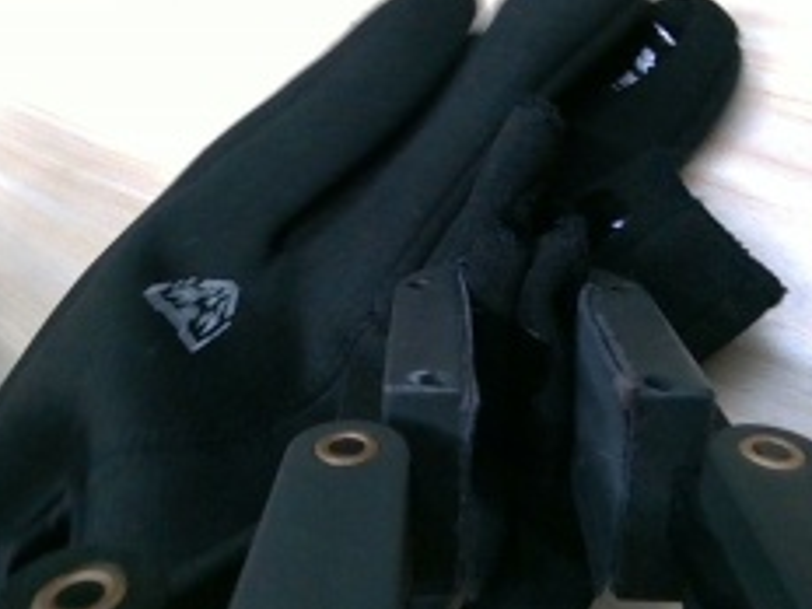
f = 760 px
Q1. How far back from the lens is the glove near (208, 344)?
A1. About 0.131 m

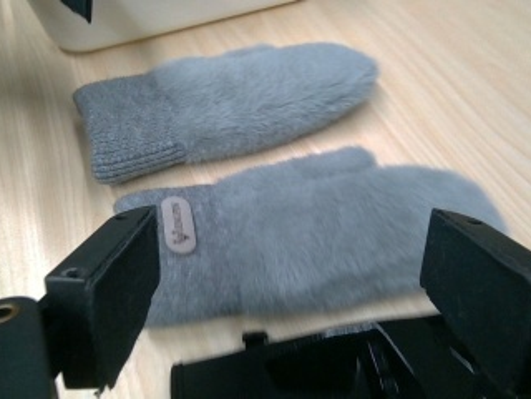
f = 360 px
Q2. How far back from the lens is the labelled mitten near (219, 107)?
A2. About 0.252 m

